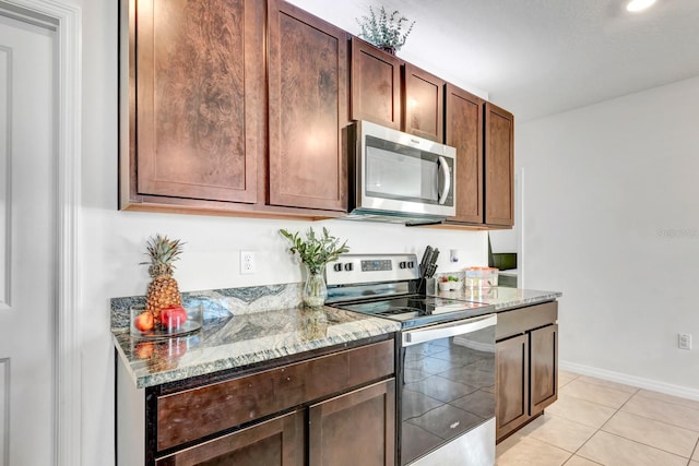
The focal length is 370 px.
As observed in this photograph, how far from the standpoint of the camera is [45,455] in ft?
4.50

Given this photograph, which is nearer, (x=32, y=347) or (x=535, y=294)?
(x=32, y=347)

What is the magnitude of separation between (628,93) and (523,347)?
266cm

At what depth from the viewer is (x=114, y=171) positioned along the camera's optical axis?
1470mm

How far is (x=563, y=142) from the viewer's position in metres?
3.87

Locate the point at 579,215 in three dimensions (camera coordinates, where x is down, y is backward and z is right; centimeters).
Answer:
(-17, -374, 230)

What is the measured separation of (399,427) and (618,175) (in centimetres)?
328

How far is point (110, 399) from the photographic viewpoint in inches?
56.4

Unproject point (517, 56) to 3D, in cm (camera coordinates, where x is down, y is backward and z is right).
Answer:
(-130, -274, 123)

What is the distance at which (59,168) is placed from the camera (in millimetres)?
1387

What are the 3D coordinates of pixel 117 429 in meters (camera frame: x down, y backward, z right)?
(0.75, -1.43, -0.89)

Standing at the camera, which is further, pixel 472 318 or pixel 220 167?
pixel 472 318

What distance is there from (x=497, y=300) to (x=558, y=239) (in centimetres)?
209

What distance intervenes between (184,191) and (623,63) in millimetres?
3267

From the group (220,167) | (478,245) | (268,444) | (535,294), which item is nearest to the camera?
(268,444)

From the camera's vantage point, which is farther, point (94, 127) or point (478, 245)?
point (478, 245)

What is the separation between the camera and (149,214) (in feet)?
5.11

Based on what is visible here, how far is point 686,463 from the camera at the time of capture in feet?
7.13

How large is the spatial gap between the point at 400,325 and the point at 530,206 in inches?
126

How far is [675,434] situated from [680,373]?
0.86 meters

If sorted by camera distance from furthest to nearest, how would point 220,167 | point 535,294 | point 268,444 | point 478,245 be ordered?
point 478,245
point 535,294
point 220,167
point 268,444

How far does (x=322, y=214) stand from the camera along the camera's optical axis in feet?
5.83

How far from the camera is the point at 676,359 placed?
313 centimetres
